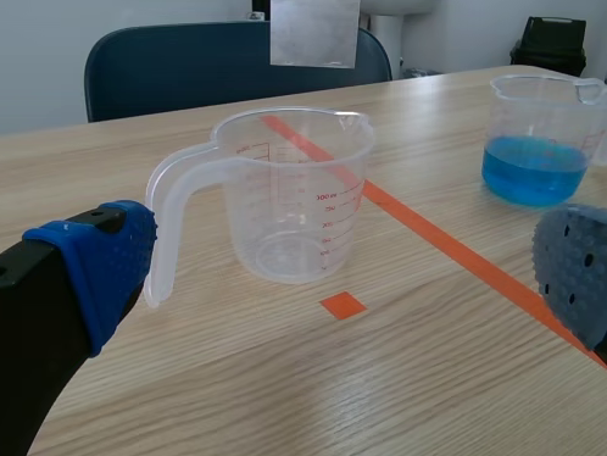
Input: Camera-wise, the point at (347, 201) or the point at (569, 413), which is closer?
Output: The point at (569, 413) is closest.
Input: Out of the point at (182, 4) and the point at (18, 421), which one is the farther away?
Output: The point at (182, 4) is the farther one.
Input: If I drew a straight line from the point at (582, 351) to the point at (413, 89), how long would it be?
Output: It comes to 51.2cm.
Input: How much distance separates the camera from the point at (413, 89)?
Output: It's 68.9cm away.
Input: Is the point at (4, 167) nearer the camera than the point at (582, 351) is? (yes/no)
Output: No.
